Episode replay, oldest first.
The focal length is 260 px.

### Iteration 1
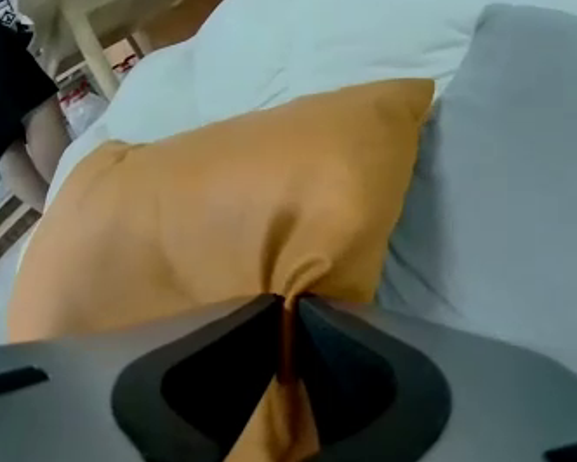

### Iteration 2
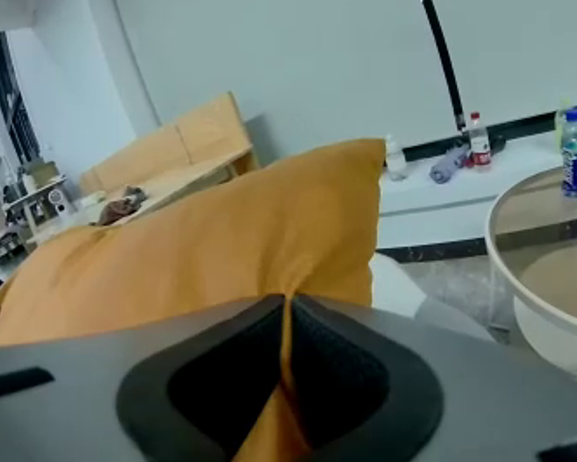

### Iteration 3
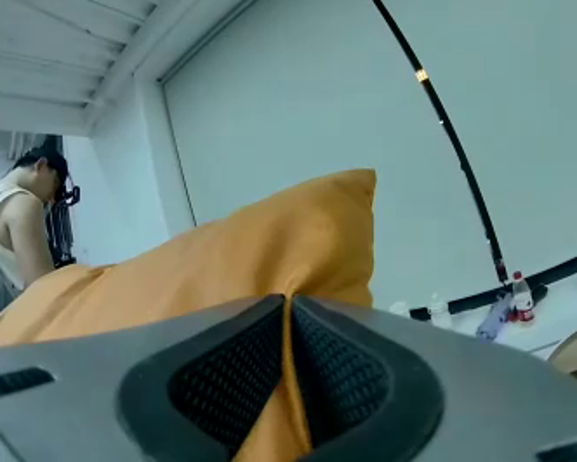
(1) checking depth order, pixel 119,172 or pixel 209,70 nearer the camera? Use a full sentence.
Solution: Between pixel 119,172 and pixel 209,70, the one more in the foreground is pixel 209,70.
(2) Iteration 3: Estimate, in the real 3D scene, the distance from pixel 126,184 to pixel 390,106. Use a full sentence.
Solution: Between pixel 126,184 and pixel 390,106, the distance is 2.084m.
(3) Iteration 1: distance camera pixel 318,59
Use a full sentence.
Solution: The image puts pixel 318,59 at a depth of 0.244m.
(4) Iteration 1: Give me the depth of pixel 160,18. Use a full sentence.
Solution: In camera coordinates, pixel 160,18 has a depth of 1.073m.
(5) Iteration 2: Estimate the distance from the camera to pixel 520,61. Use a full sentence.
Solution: From the lens, pixel 520,61 is about 0.661m away.
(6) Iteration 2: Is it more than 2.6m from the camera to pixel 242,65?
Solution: no
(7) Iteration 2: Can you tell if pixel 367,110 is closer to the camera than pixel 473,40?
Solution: no
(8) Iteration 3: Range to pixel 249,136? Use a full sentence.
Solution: The depth of pixel 249,136 is 1.504m.
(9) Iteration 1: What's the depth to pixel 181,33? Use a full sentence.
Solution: The image puts pixel 181,33 at a depth of 1.098m.
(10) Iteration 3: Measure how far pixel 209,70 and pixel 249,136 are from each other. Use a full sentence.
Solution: The straight-line distance between pixel 209,70 and pixel 249,136 is 0.655m.
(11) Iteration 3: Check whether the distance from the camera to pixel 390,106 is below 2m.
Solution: yes
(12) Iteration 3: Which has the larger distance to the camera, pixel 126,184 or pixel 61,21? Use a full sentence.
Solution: Of pixel 126,184 and pixel 61,21, the one farther from the camera is pixel 126,184.
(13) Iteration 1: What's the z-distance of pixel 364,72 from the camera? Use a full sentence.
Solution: The scene depth at pixel 364,72 is 0.217m.
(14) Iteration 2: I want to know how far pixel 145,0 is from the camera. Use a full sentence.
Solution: The scene depth at pixel 145,0 is 1.104m.
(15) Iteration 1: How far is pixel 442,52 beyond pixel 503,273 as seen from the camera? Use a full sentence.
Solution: Depth-wise, pixel 442,52 exceeds pixel 503,273 by 0.061m.
